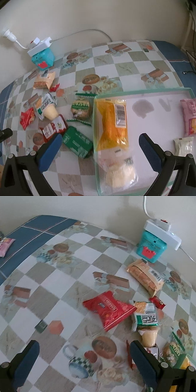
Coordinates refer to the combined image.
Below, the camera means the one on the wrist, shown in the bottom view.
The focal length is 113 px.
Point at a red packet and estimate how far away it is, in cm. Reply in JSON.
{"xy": [109, 310], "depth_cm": 18.8}
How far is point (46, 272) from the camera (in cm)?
26.5
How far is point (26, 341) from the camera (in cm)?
20.6
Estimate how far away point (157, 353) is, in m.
0.179
